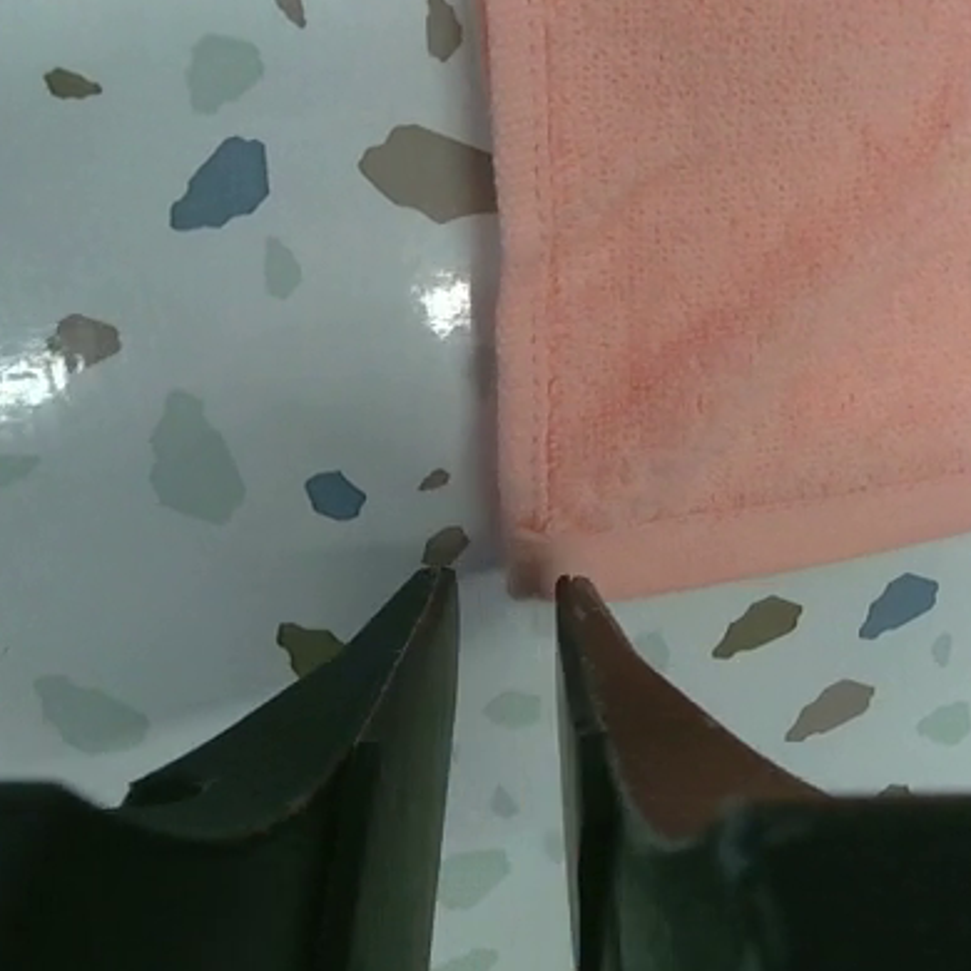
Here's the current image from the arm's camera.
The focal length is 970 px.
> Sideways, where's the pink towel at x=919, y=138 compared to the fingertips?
I'd say 6.6 centimetres right.
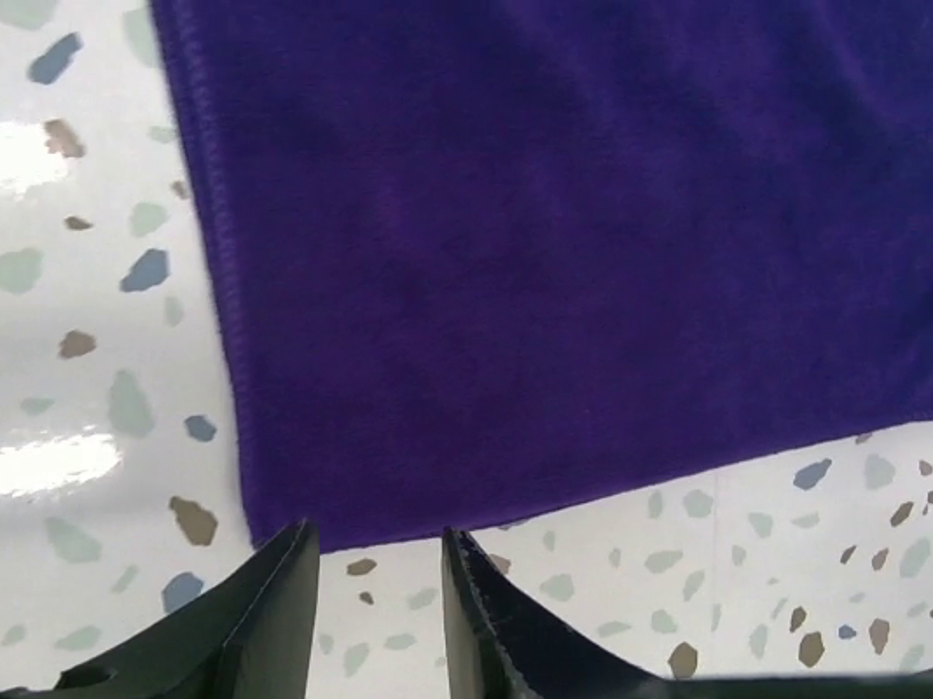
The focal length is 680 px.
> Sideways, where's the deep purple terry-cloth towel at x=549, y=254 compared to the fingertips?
I'd say 5.3 centimetres right.
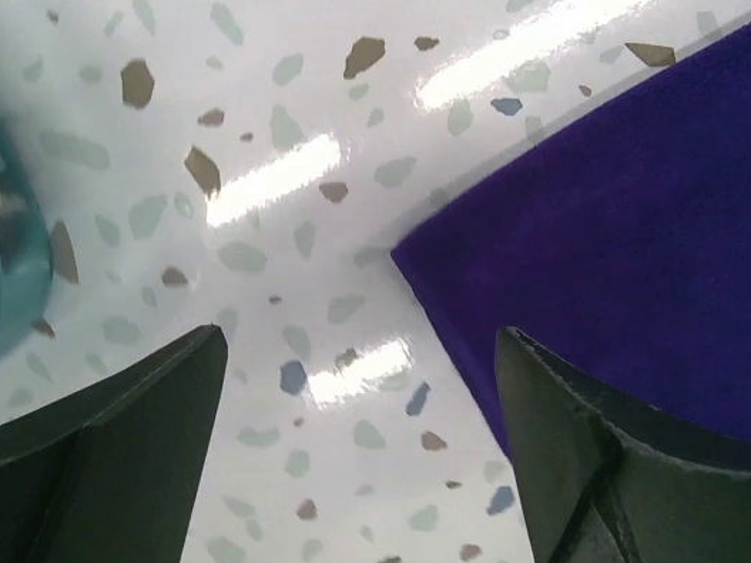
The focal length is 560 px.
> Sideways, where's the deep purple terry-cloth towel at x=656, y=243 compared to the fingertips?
I'd say 10.9 centimetres right.
